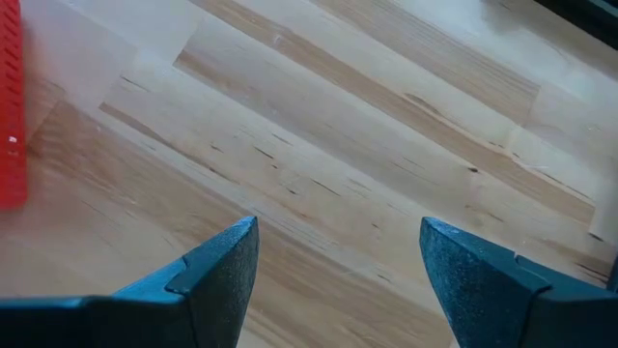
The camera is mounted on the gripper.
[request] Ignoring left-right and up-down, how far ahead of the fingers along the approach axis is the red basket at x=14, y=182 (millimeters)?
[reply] 60 mm.
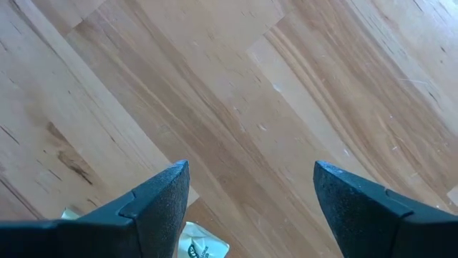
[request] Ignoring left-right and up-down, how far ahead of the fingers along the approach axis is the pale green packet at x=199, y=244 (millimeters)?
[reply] 24 mm.
